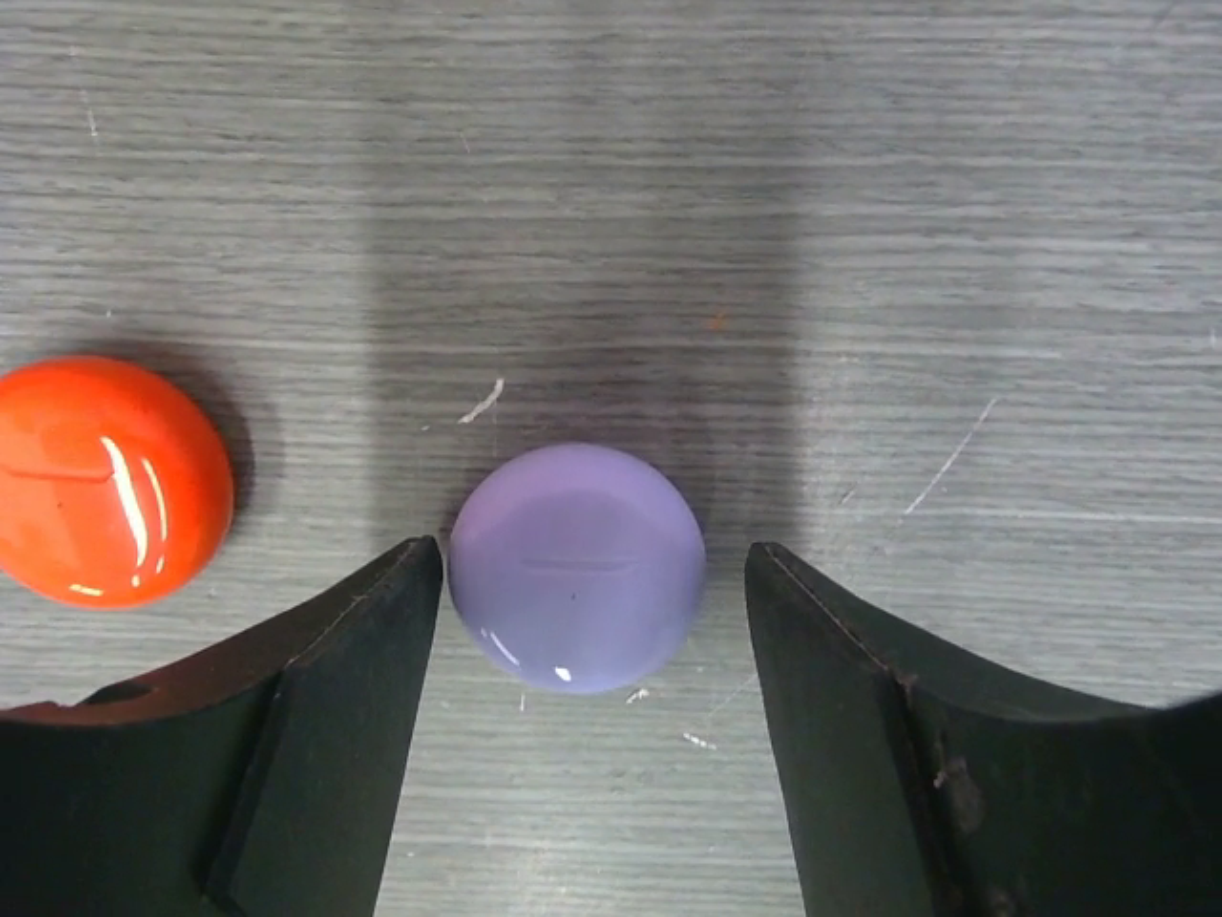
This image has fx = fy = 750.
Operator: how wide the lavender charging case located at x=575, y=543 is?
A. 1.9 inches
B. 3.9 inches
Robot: A. 1.9 inches
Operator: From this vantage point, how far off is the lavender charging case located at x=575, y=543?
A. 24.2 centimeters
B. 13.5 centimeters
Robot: B. 13.5 centimeters
